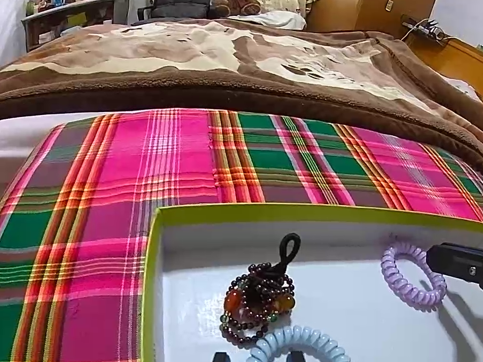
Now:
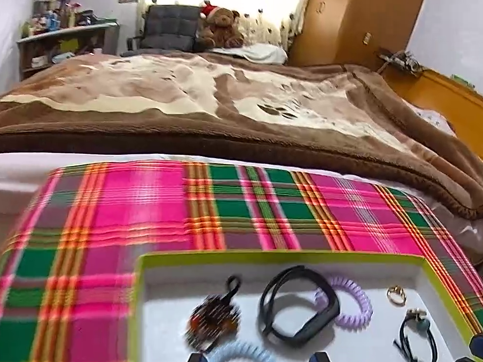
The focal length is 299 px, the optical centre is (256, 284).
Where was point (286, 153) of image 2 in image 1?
[320, 108]
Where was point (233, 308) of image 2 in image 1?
[287, 280]
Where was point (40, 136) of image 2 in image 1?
[43, 98]
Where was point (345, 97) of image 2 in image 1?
[370, 63]
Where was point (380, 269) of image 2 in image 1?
[445, 234]
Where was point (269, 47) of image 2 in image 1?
[287, 14]
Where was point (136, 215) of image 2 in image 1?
[151, 166]
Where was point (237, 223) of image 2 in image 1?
[277, 175]
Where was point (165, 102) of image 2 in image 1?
[181, 62]
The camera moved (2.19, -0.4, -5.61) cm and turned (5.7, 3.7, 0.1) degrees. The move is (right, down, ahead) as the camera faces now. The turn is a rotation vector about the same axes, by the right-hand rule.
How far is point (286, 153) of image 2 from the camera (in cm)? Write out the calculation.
In image 1: (320, 108)
Lens distortion: too large to triangulate
Estimated depth ≈ 49.9 cm
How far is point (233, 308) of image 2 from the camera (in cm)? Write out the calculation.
In image 1: (287, 280)
Lens distortion: small
Corrected for the turn = (287, 280) rotated by (-5.7, -3.7, -0.1) degrees = (268, 310)
Parallax in x = 268 - 233 = 35 px
Pixels from centre = 268 - 256 = 12 px
Depth = (focal length · move right - pixels from centre · move ahead) / parallax = (299 · 2.19 - 12 · (-5.61)) / 35 = (654.81 - (-67.32)) / 35 = 722.13 / 35 = 20.6 cm
